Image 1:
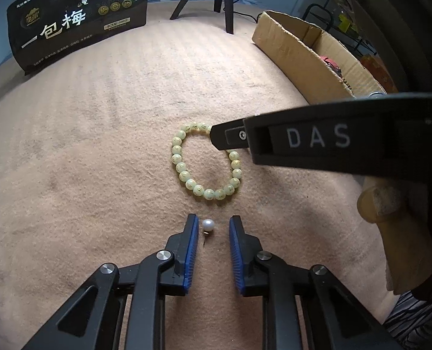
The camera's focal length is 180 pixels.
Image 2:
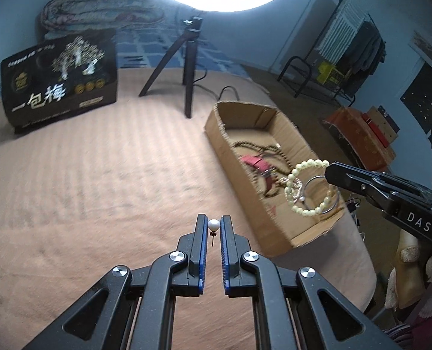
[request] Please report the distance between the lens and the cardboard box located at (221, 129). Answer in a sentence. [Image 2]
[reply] The camera is separated from the cardboard box located at (221, 129) by 26.7 centimeters.
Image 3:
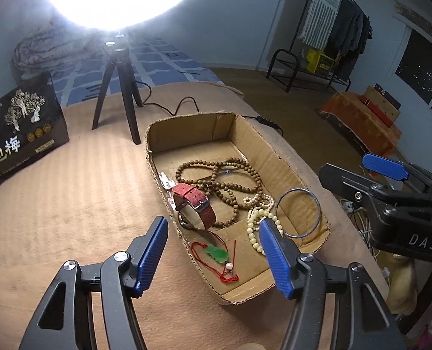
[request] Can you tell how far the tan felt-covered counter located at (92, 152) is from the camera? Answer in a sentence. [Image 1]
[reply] The tan felt-covered counter located at (92, 152) sits 12.7 centimeters from the camera.
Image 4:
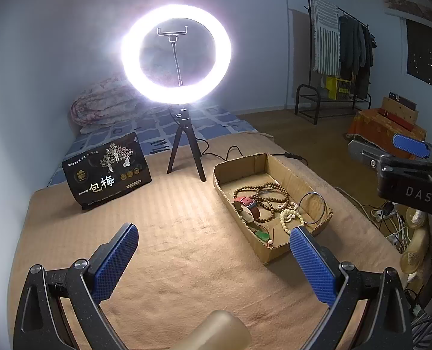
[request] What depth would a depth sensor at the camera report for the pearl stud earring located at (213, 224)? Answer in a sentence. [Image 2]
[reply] From where the picture was taken, the pearl stud earring located at (213, 224) is about 11.9 centimeters away.
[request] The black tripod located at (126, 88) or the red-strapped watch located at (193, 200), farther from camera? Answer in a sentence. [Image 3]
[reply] Measured from the camera, the farther of the black tripod located at (126, 88) and the red-strapped watch located at (193, 200) is the black tripod.
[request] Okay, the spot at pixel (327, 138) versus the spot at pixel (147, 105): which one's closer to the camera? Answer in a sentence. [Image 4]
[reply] Measured from the camera, the closer of the spot at pixel (327, 138) and the spot at pixel (147, 105) is the spot at pixel (147, 105).
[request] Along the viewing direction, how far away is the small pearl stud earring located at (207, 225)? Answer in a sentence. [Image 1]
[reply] The small pearl stud earring located at (207, 225) has a depth from the camera of 12.2 centimeters.
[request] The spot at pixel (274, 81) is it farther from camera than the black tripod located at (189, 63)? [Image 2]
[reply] Yes.
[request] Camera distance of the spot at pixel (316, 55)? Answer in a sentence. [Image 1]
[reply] The spot at pixel (316, 55) sits 14.9 centimeters from the camera.
